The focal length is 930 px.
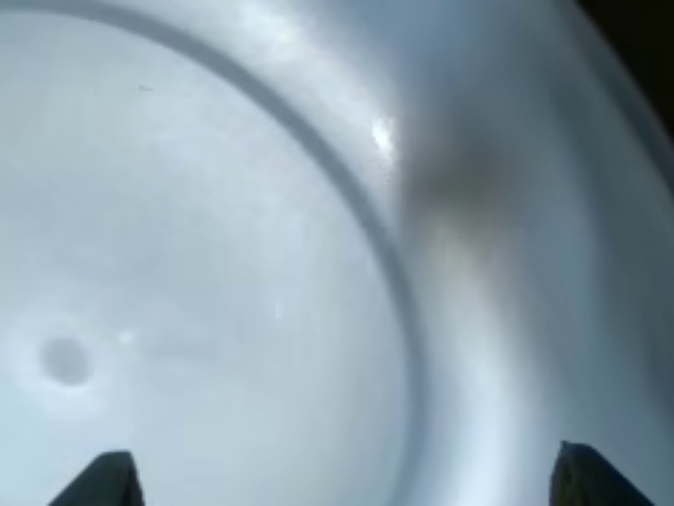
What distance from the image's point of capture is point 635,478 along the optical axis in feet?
0.44

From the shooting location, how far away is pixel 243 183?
0.448 feet

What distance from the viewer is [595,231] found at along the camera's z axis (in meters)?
0.12

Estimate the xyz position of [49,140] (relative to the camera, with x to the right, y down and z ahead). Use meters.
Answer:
(-0.044, -0.018, 0.143)

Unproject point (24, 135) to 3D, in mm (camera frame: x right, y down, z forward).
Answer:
(-49, -19, 144)

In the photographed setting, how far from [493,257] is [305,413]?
0.04 meters

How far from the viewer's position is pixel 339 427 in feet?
0.49

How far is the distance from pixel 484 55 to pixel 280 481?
79 millimetres

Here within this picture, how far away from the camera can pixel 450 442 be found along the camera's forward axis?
14.3cm

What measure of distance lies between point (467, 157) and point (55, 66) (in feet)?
0.21

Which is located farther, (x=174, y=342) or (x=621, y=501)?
(x=174, y=342)

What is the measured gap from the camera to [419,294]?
13.5 centimetres

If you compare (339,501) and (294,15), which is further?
(339,501)

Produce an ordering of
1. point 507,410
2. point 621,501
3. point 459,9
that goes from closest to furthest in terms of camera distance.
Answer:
point 621,501 → point 459,9 → point 507,410

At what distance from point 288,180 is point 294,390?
0.04 metres

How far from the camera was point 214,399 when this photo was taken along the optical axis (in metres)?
0.15

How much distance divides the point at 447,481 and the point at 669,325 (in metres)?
0.04

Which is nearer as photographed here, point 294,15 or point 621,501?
point 621,501

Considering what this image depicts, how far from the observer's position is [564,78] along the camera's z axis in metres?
0.11

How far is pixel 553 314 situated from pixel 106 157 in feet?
0.23

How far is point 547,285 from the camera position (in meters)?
0.13

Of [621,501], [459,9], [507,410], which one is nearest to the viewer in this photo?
[621,501]

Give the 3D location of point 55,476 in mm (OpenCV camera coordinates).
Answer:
(-50, 40, 169)
